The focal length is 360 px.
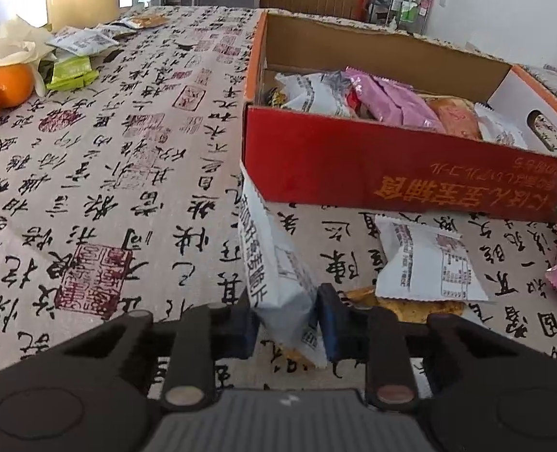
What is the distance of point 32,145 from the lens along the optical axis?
25.6cm

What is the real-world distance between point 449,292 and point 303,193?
0.110 m

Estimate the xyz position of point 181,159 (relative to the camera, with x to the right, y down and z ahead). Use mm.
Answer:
(-72, -49, 260)

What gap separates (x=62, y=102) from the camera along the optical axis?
306 mm

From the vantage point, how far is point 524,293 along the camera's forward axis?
0.668 feet

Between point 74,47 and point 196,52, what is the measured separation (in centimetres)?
15.7

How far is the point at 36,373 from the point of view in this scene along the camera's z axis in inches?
2.29

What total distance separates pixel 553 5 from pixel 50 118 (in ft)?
4.711

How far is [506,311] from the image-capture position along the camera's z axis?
193mm

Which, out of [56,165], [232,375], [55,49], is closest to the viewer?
[232,375]

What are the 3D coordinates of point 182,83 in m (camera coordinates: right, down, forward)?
(-0.100, -0.146, 0.344)

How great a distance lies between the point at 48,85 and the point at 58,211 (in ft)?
0.617

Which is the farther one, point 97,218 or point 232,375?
point 97,218

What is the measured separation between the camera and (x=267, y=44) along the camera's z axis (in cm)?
36.5

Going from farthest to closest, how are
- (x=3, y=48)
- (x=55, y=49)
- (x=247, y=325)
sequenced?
(x=55, y=49) → (x=3, y=48) → (x=247, y=325)

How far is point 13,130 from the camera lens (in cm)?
26.9

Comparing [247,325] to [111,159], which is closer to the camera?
[247,325]

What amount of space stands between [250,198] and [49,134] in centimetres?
24.6

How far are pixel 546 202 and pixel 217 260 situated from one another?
0.844 feet

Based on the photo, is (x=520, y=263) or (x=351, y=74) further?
(x=351, y=74)

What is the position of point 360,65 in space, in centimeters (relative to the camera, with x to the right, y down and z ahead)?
(9.5, -18.5, 38.3)

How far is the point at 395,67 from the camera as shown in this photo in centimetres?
38.1

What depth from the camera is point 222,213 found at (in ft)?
0.745
